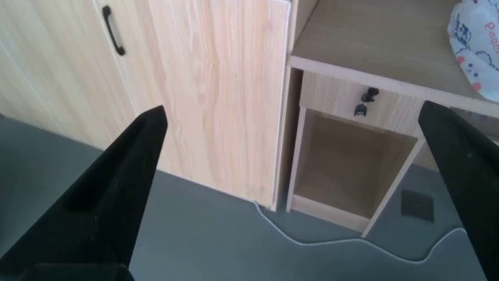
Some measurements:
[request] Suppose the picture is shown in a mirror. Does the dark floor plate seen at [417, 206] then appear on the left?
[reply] Yes
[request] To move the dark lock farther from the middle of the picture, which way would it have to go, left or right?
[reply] Right
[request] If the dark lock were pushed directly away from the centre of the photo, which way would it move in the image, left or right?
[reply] Right
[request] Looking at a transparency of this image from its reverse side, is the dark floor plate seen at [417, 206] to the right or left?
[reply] Left
